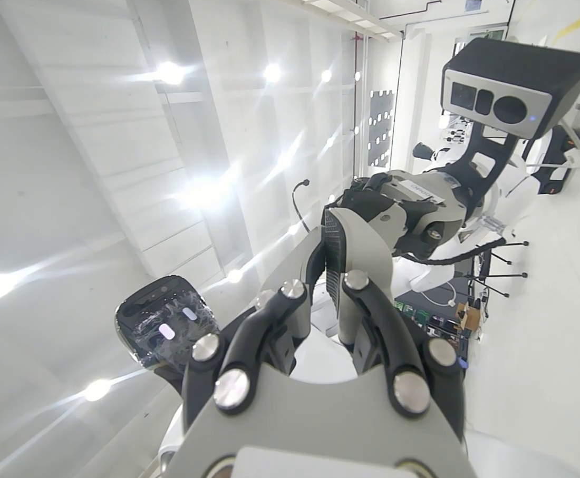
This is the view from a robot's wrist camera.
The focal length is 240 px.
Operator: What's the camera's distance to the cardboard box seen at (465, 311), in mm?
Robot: Approximately 4052mm.
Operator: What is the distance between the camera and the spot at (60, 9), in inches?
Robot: Approximately 126.7in.
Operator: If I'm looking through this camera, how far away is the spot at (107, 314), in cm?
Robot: Approximately 448.3cm.
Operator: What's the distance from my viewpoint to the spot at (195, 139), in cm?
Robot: Approximately 468.3cm.
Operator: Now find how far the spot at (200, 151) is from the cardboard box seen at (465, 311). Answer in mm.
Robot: Approximately 5936mm.
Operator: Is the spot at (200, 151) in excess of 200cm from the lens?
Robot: Yep.
